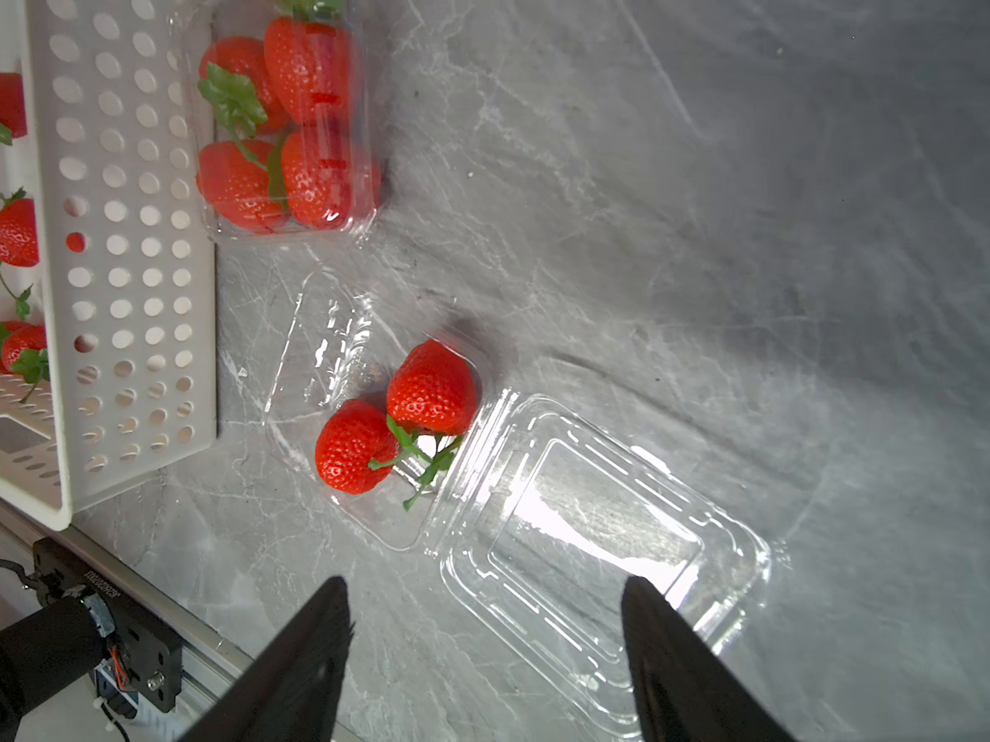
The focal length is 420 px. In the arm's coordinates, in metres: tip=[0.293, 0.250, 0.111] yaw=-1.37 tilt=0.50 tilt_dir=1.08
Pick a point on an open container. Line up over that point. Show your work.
Open container: pixel (323, 347)
Where the gripper would land: (575, 454)
Gap right in the image ≈ -0.140 m
Gap up in the image ≈ 0.037 m
Image right, in the arm's axes = (cos(yaw), sin(yaw)) = (cos(-1.37), sin(-1.37)) = (0.199, -0.980)
Image up, in the arm's axes = (-sin(yaw), cos(yaw)) = (0.980, 0.199)
Move = gap right × image right + gap up × image up = -0.140 × (0.199, -0.980) + 0.037 × (0.980, 0.199) = (0.008, 0.145) m
Target = tip + move = (0.293, 0.250) + (0.008, 0.145) = (0.301, 0.395) m
Distance to move = √(0.008² + 0.145²) = 0.145 m
Lined up to begin with (within 0.02 m)? 0.145 ≥ 0.02, so no
